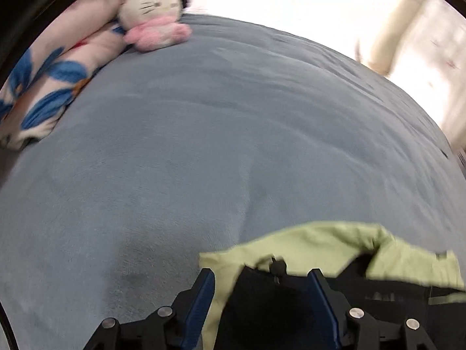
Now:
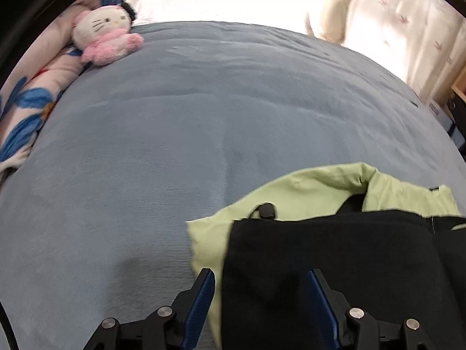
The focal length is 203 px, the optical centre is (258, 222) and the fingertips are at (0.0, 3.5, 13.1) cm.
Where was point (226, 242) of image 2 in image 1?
[233, 284]
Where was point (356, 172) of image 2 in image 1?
[371, 234]
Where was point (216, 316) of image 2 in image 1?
[209, 344]
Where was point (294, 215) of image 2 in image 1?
[302, 267]
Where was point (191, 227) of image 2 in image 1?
[202, 261]
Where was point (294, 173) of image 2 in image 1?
[312, 224]
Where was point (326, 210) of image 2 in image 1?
[333, 265]
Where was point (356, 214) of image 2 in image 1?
[360, 278]
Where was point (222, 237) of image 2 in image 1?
[229, 277]
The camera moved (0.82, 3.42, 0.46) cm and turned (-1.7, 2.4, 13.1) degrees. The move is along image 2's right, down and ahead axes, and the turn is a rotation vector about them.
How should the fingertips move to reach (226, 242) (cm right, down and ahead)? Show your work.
Match in image 1: (233, 284)
Lens distortion: small
With the camera's turn undone = (233, 284) rotated by (1.7, -2.4, -13.1) degrees = (239, 283)
Parallax in y = 283 − 242 = 41 px
Pixels from centre = 283 − 222 = 61 px
Depth = (focal length × move down − pixels from centre × move ahead) / parallax = (203 × 3.42 − 61 × 0.46) / 41 = (694.26 − 28.06) / 41 = 666.2 / 41 = 16.2 cm
Right of the camera = (x − centre x) × depth / focal length = (226 − 258) × 16.2 / 203 = -2.6 cm
Down from the camera = (y − centre y) × depth / focal length = (242 − 222) × 16.2 / 203 = 1.6 cm
Offset = (right, down, depth) − fingertips = (-2.6, 1.6, 16.2) − (0.0, 3.5, 13.1) = (-2.6, -1.9, 3.1) cm
Would closing now pinch that exact spot? no
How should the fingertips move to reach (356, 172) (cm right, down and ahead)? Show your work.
Match in image 1: (371, 234)
Lens distortion: too large to triangulate
Depth ≈ 19.6 cm
Right of the camera ≈ 10.6 cm
Down from the camera ≈ -5.4 cm
Offset = (right, down, depth) − fingertips = (10.6, -5.4, 19.6) − (0.0, 3.5, 13.1) = (10.6, -8.9, 6.5) cm
Would closing now pinch that exact spot? no
